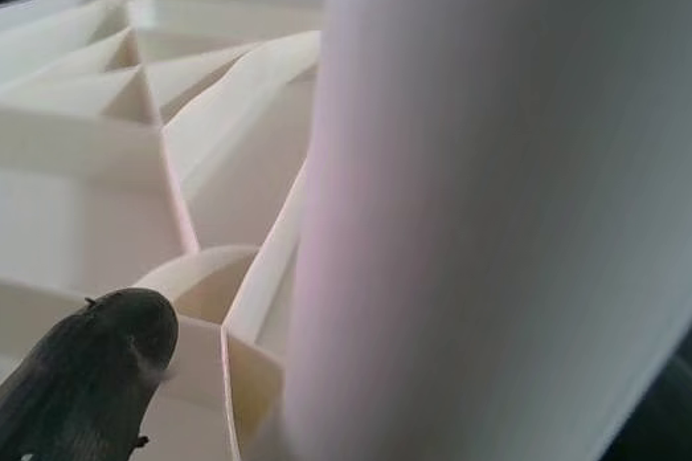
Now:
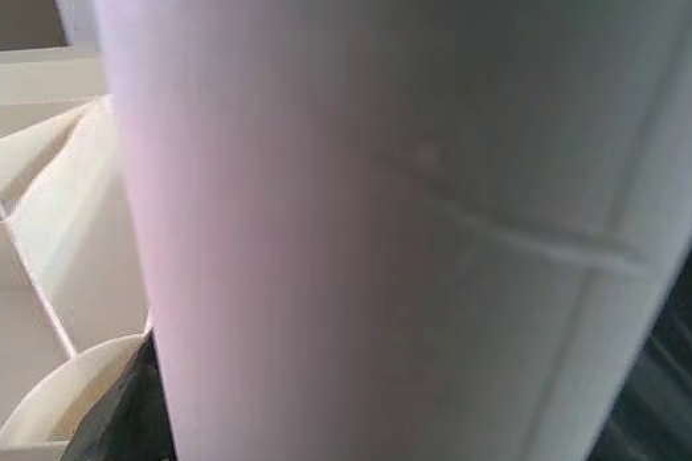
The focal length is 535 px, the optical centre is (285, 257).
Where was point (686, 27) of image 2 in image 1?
out of view
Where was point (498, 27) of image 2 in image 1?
out of view
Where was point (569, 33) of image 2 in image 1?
out of view
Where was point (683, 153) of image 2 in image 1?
out of view
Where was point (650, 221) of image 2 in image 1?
out of view
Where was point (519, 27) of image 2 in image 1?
out of view
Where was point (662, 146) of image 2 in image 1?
out of view
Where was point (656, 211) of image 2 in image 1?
out of view
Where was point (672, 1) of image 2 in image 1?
out of view
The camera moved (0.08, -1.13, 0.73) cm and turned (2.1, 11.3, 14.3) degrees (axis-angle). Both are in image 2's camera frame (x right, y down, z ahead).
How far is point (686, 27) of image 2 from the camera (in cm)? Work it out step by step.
Same point in image 1: out of view, so can't triangulate
Depth by eye ~ 4.0 cm
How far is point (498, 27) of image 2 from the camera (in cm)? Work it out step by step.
Same point in image 1: out of view, so can't triangulate
Depth by eye ~ 3.6 cm
